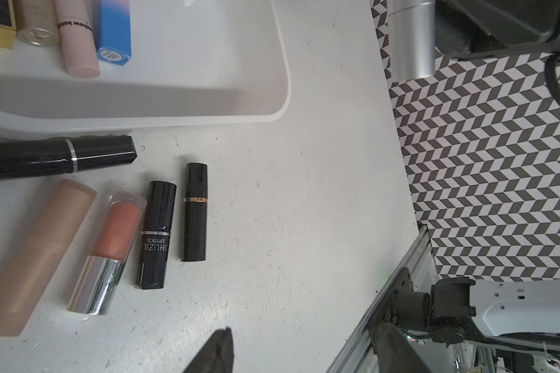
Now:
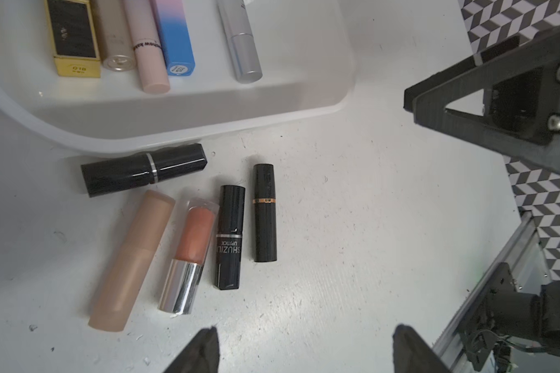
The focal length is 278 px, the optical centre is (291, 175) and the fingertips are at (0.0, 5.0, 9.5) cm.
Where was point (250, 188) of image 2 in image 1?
[181, 186]
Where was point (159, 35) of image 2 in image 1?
[91, 17]
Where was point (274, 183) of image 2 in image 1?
[207, 183]
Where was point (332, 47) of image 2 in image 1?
[271, 61]
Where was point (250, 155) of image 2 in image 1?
[183, 153]
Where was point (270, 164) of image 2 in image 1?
[204, 164]
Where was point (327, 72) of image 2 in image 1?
[265, 84]
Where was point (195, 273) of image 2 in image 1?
[115, 271]
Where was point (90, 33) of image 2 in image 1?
out of view
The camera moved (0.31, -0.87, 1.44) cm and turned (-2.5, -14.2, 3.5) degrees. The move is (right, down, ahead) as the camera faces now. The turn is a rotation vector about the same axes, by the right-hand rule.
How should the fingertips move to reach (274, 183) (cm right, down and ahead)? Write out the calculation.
Same point in image 1: (207, 183)
Lens distortion: small
Without the rotation = (207, 183) rotated by (2.5, 14.2, -3.5) degrees = (279, 174)
Shift in y = 174 - 183 = -9 px, too small to triangulate
Depth ≈ 25.5 cm
Right of the camera = (x - centre x) * depth / focal length = (274 - 291) * 25.5 / 278 = -1.6 cm
Down from the camera = (y - centre y) * depth / focal length = (183 - 175) * 25.5 / 278 = 0.7 cm
Offset = (right, down, depth) - fingertips = (-1.6, 0.7, 25.5) - (0.0, 5.0, 9.5) = (-1.6, -4.3, 16.0) cm
Is that point where the fingertips would close? no
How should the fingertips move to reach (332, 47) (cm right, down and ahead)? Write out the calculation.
Same point in image 1: (271, 61)
Lens distortion: small
Without the rotation = (271, 61) rotated by (2.5, 14.2, -3.5) degrees = (333, 45)
Shift in y = 45 - 47 = -2 px, too small to triangulate
Depth ≈ 27.0 cm
Right of the camera ≈ 4.0 cm
Down from the camera ≈ -11.7 cm
Offset = (right, down, depth) - fingertips = (4.0, -11.7, 27.0) - (0.0, 5.0, 9.5) = (4.0, -16.7, 17.5) cm
Is that point where the fingertips would close? no
